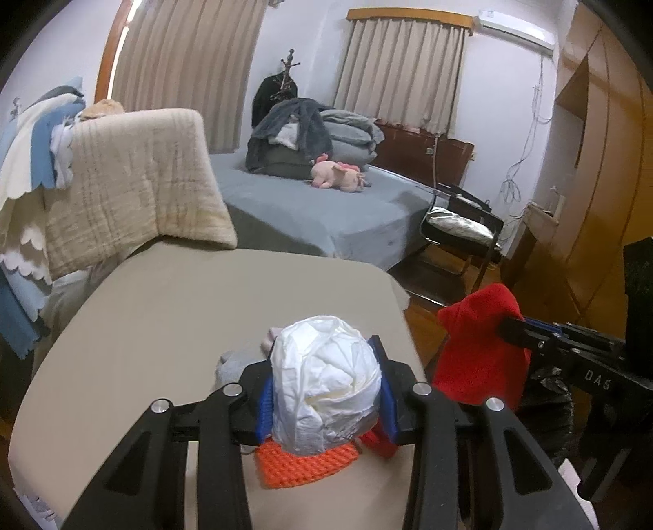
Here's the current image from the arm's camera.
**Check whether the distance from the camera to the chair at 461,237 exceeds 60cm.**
Yes

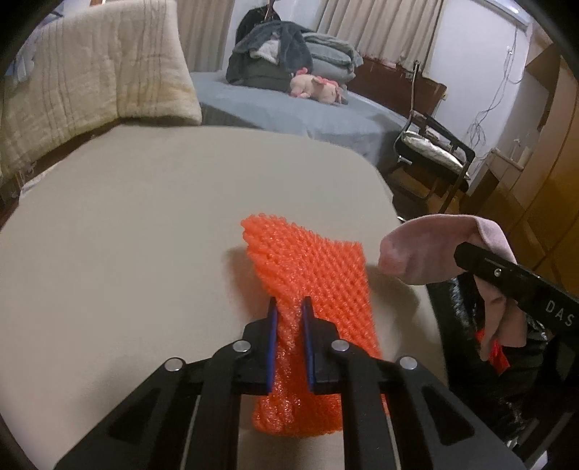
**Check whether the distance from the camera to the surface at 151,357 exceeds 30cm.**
No

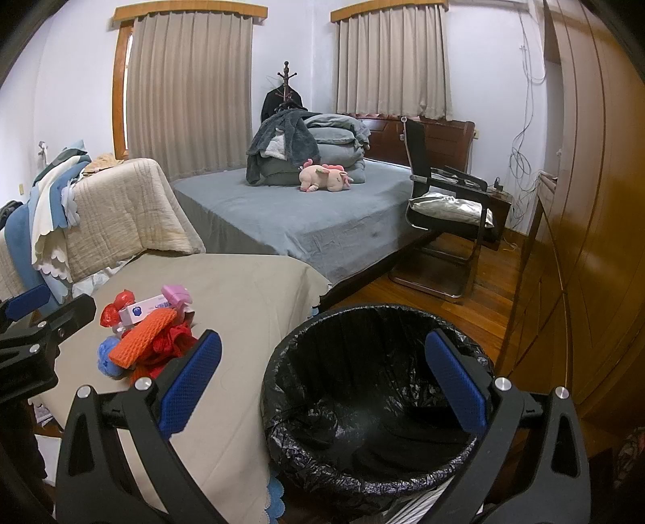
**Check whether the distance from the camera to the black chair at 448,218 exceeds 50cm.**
Yes

